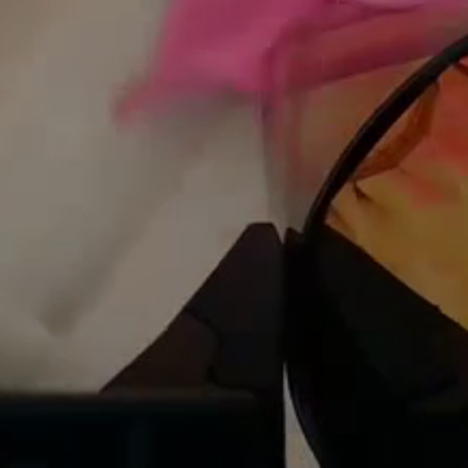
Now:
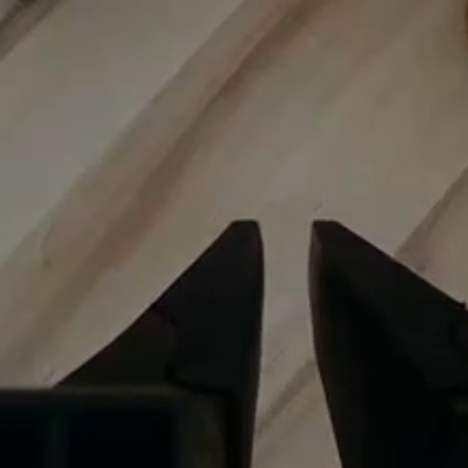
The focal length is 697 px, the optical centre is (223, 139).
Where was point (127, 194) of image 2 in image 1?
out of view
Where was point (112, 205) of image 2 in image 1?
out of view
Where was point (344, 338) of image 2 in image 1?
on the gripper
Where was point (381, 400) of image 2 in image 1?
on the gripper
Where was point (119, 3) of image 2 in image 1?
out of view
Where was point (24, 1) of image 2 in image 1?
out of view
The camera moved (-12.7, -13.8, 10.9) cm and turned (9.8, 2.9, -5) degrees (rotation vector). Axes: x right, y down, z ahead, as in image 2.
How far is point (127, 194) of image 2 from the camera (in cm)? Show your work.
In image 1: out of view, so can't triangulate
Estimated depth: about 22.2 cm
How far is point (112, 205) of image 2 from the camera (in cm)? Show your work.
In image 1: out of view, so can't triangulate
Estimated depth: about 22.1 cm
